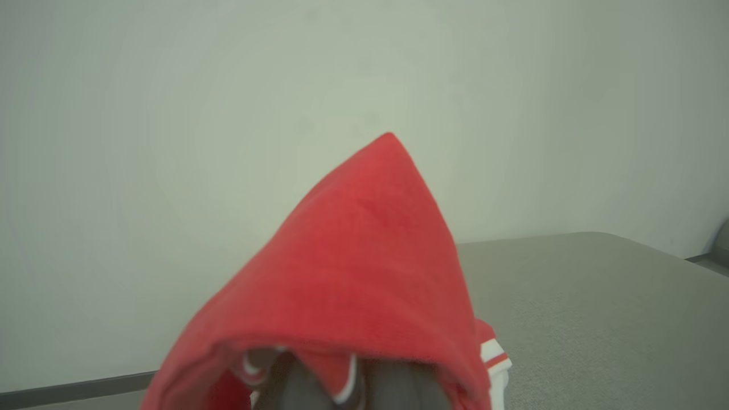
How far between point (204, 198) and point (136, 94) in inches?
7.54

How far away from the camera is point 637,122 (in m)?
0.73

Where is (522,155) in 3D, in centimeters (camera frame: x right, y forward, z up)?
(37.7, 66.6, 17.5)

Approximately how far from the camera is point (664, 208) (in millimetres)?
925

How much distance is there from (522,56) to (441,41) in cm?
19.4

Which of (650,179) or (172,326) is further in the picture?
(650,179)

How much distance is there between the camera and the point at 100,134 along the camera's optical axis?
0.43m

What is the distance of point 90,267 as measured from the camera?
50.4 centimetres

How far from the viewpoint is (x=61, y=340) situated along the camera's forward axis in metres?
0.54

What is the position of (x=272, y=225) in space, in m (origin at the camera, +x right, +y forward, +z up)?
(-0.191, 0.567, 0.006)

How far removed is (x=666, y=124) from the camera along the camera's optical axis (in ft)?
2.51

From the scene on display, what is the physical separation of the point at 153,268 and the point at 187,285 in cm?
7.0

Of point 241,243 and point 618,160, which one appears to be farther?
point 618,160

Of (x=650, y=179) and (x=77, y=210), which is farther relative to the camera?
(x=650, y=179)

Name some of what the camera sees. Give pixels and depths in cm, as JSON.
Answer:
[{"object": "pale wall", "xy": [228, 114], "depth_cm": 47.1}]

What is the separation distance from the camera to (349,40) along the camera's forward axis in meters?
0.48

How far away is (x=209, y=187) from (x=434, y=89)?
471mm

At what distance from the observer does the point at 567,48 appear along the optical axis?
0.59m
